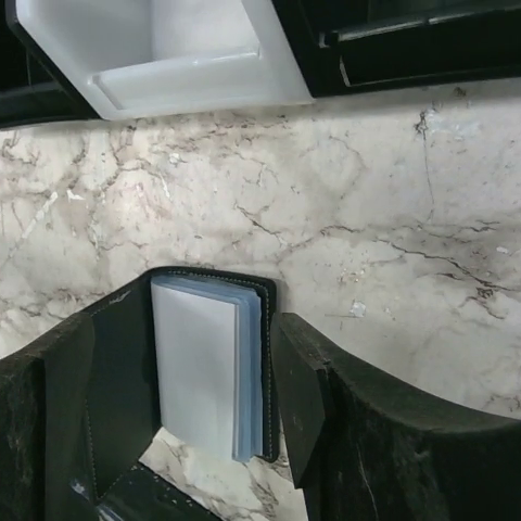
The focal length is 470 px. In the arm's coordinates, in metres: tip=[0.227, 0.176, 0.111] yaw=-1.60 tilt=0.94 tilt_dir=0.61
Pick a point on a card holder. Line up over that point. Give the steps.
Card holder: pixel (122, 422)
Spot straight below the gripper: (318, 273)
Offset right in the picture ≈ -0.079 m
Offset up in the picture ≈ -0.079 m
Picture right, in the arm's axes = (cos(yaw), sin(yaw)) = (cos(-1.60), sin(-1.60)) = (-0.029, -1.000)
Picture up, in the arm's axes = (-sin(yaw), cos(yaw)) = (1.000, -0.029)
Move = offset right · picture right + offset up · picture up = -0.079 · (-0.029, -1.000) + (-0.079) · (1.000, -0.029) = (-0.077, 0.081) m
Target = tip + move = (0.227, 0.176) + (-0.077, 0.081) = (0.150, 0.257) m
Length of the move = √((-0.077)² + 0.081²) = 0.112 m
Already lined up (within 0.02 m)? 0.112 ≥ 0.02, so no
